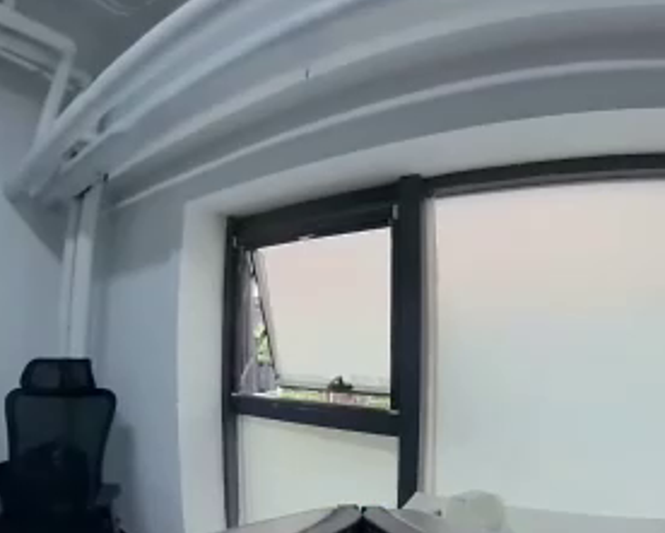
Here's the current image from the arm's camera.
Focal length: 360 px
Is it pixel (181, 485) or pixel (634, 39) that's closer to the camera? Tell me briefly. Pixel (634, 39) is closest.
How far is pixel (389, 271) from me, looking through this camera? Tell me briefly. That's 146 cm.
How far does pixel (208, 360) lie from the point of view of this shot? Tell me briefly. The camera is 158 cm from pixel (208, 360).
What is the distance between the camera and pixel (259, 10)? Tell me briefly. 85 cm, roughly.
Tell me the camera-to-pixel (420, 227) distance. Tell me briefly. Roughly 127 cm from the viewpoint.
